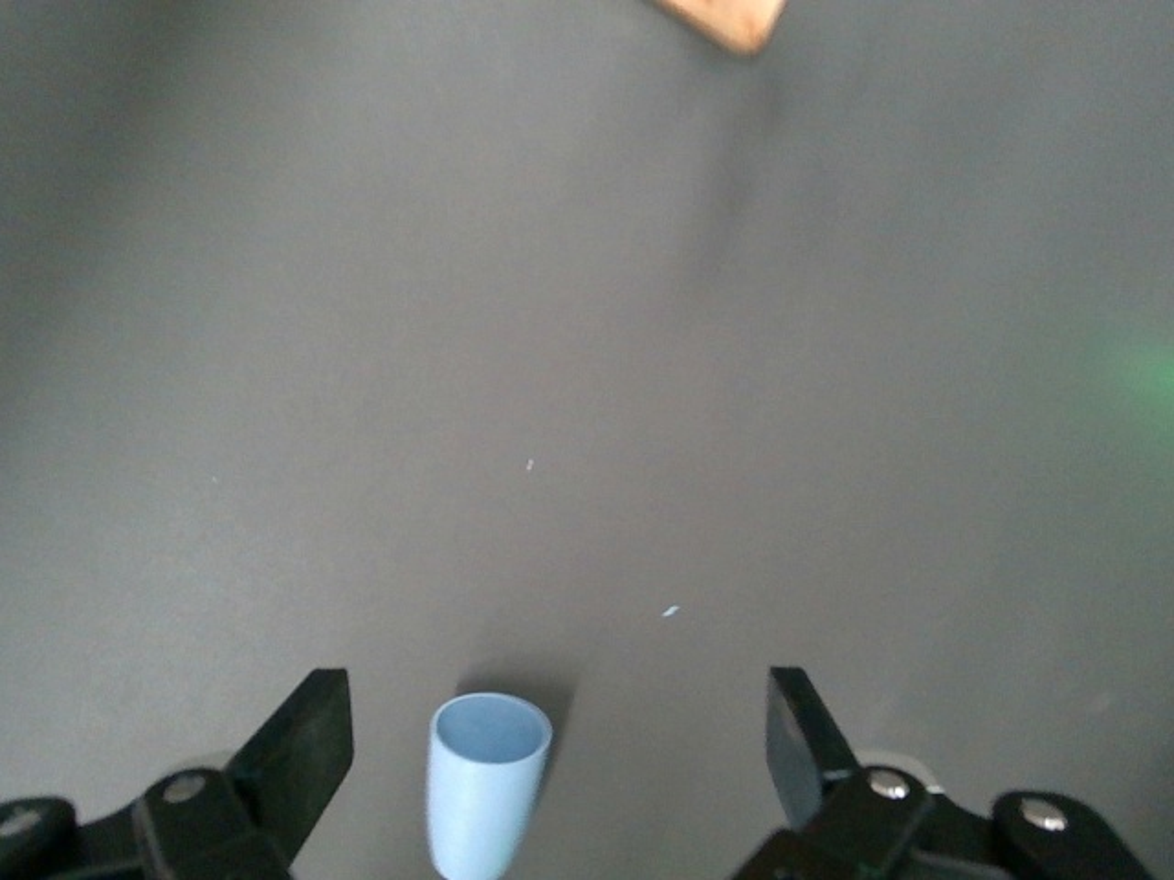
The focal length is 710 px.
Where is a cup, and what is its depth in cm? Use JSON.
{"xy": [487, 737], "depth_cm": 48.3}
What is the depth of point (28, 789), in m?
0.467
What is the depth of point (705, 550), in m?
0.519
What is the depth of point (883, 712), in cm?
56.0
